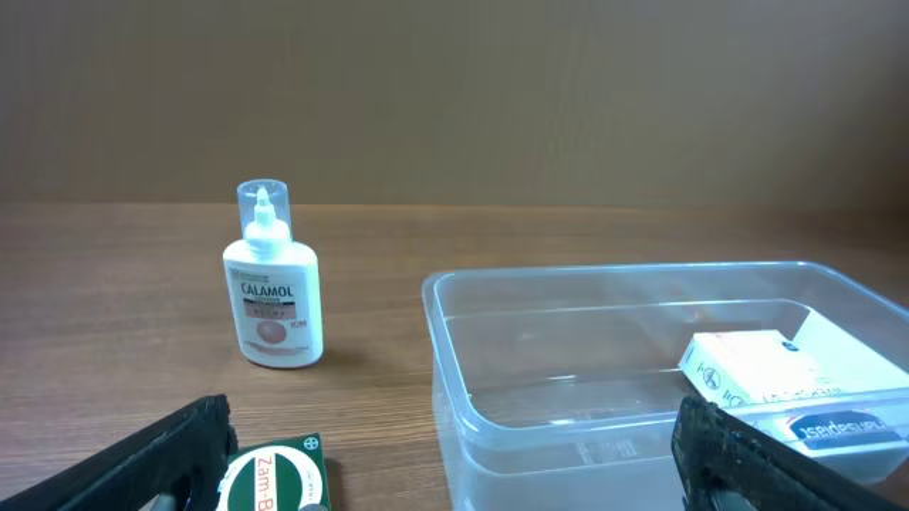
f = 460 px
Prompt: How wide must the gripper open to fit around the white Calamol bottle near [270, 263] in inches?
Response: 2.4 in.

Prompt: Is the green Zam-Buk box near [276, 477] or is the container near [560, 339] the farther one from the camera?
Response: The container.

